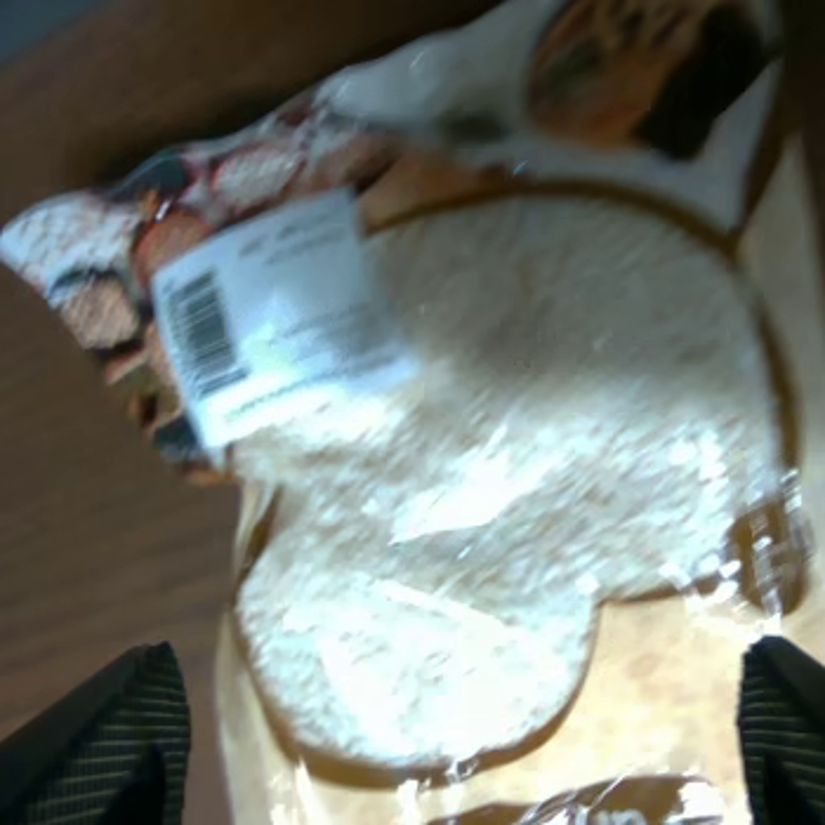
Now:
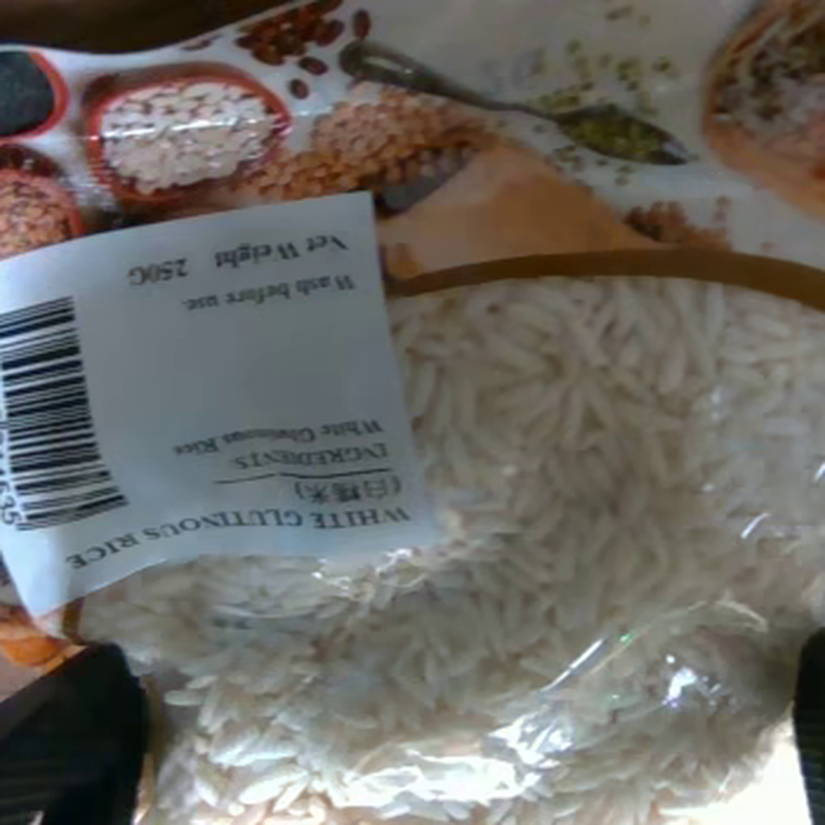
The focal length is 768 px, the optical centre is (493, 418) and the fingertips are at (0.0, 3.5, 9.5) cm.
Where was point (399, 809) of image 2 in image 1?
[423, 538]
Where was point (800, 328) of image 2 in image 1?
[589, 210]
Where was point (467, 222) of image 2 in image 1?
[398, 191]
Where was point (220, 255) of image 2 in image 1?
[277, 234]
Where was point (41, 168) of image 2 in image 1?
[189, 211]
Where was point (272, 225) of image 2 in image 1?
[300, 213]
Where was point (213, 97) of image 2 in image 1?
[265, 158]
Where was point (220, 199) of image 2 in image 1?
[276, 206]
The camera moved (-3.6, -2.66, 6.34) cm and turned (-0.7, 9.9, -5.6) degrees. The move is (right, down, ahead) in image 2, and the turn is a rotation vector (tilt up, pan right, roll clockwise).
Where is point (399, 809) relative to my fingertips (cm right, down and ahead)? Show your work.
Same point in image 1: (423, 538)
Lens distortion: small
With the camera's turn undone = (423, 538) rotated by (0.7, -9.9, 5.6) degrees = (275, 518)
Parallax in y = 518 - 809 = -291 px
Pixels from centre = 518 - 418 = 100 px
Depth = (focal length * move down - pixels from centre * move ahead) / parallax = (768 * (-2.66) - 100 * 6.34) / (-291) = (-2042.88 - 634) / (-291) = -2676.88 / (-291) = 9.2 cm
Right of the camera = (x - centre x) * depth / focal length = (399 - 493) * 9.2 / 768 = -1.1 cm
Down from the camera = (y - centre y) * depth / focal length = (809 - 418) * 9.2 / 768 = 4.7 cm
From the fingertips = (right, down, depth) - fingertips = (-1.1, 4.7, 9.2) - (0.0, 3.5, 9.5) = (-1.1, 1.2, -0.3) cm
Between the fingers? maybe
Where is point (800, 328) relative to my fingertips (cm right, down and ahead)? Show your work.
Same point in image 1: (589, 210)
Lens distortion: small
With the camera's turn undone = (589, 210) rotated by (0.7, -9.9, 5.6) degrees = (476, 206)
Parallax in x = 476 - 800 = -324 px
Pixels from centre = 476 - 493 = -17 px
Depth = (focal length * move right - pixels from centre * move ahead) / parallax = (768 * (-3.6) - (-17) * 6.34) / (-324) = (-2764.8 - (-107.78)) / (-324) = -2657.02 / (-324) = 8.2 cm
Right of the camera = (x - centre x) * depth / focal length = (800 - 493) * 8.2 / 768 = 3.3 cm
Down from the camera = (y - centre y) * depth / focal length = (328 - 418) * 8.2 / 768 = -1.0 cm
From the fingertips = (right, down, depth) - fingertips = (3.3, -1.0, 8.2) - (0.0, 3.5, 9.5) = (3.3, -4.5, -1.3) cm
Between the fingers? no
